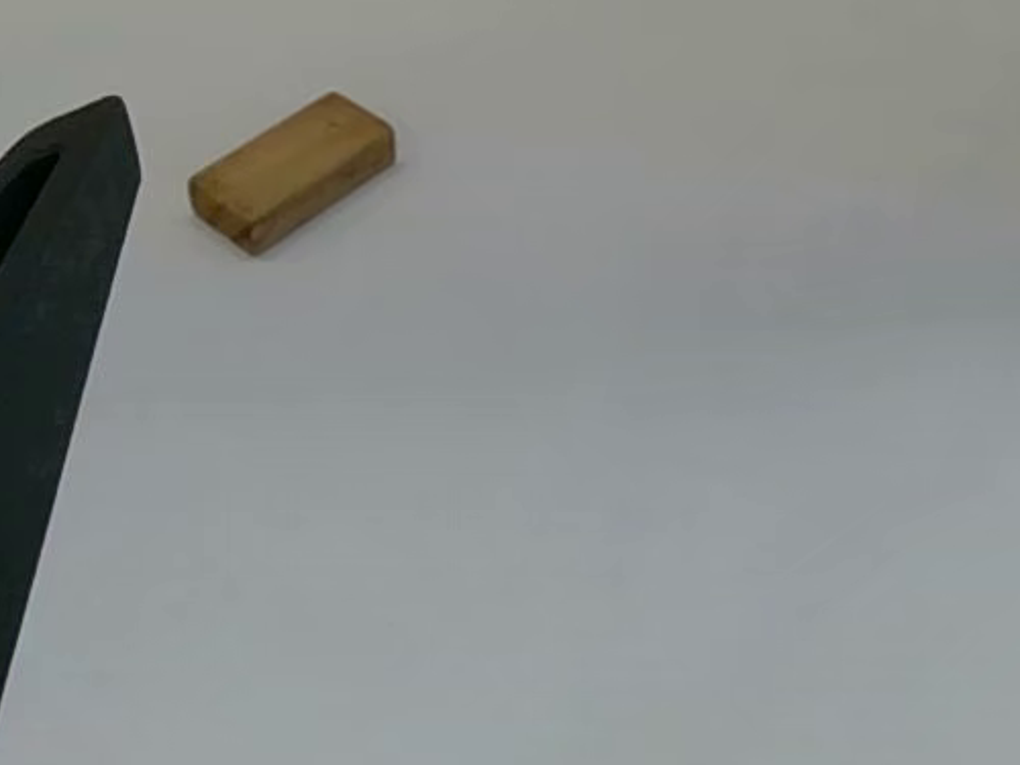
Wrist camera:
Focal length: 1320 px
Question: How far into the scene is the rectangular block, counting from the camera, in cm?
Answer: 39.6 centimeters

Question: real length of the rectangular block, in cm?
Answer: 6.3 centimeters

